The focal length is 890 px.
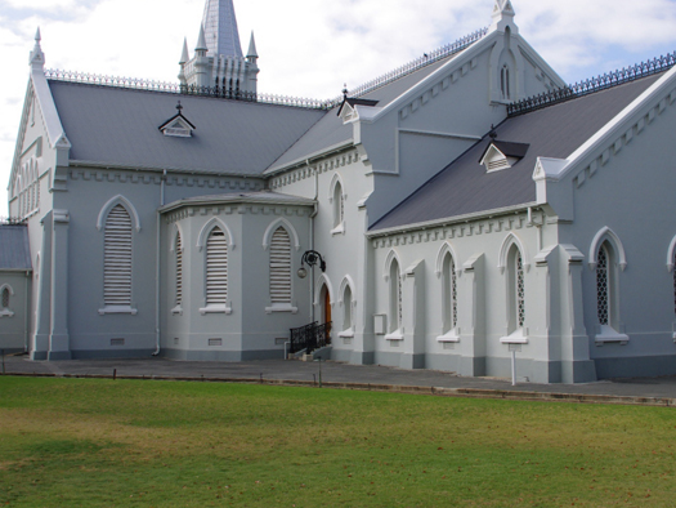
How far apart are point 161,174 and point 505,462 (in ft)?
87.8

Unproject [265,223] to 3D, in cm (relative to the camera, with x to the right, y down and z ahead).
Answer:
(-266, -113, 3293)

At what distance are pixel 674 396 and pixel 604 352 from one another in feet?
18.3

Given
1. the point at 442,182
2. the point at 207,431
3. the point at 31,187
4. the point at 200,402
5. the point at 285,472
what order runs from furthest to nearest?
the point at 31,187, the point at 442,182, the point at 200,402, the point at 207,431, the point at 285,472

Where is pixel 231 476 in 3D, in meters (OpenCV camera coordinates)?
(-1.19, 2.48, 10.06)

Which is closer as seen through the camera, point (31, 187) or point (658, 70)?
point (658, 70)

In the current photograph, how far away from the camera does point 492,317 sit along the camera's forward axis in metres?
24.4

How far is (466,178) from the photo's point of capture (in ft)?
93.3

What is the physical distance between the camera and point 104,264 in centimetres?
3418

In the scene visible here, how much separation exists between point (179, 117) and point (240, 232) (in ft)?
25.0

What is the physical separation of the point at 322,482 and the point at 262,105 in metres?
33.7

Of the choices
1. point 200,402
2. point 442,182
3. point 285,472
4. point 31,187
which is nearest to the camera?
point 285,472

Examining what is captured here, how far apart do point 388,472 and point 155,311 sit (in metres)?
25.8

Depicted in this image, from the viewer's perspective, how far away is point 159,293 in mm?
34882

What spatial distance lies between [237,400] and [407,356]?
10234mm

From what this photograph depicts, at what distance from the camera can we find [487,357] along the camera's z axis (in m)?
24.5

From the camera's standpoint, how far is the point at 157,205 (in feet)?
116

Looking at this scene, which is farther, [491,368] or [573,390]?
[491,368]

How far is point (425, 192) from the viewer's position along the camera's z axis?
97.7ft

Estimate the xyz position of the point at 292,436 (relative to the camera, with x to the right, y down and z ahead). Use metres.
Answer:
(-0.65, 2.64, 13.03)

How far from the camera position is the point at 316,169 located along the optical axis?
33.8 metres

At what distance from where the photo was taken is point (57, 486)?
961 cm

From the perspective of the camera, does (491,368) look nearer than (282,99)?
Yes
